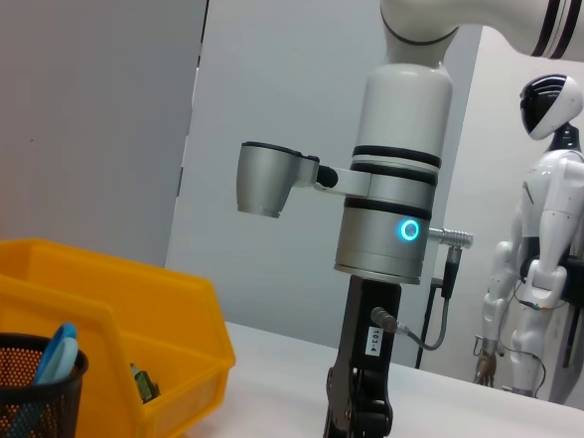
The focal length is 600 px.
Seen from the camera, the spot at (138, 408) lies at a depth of 0.37 meters.
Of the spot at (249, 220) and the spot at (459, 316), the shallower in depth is the spot at (249, 220).
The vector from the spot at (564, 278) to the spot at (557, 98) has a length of 0.58 meters.
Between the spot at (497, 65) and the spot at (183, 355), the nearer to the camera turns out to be the spot at (183, 355).
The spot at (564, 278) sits 1.77 meters from the camera.
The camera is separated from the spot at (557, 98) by 1.95 meters.
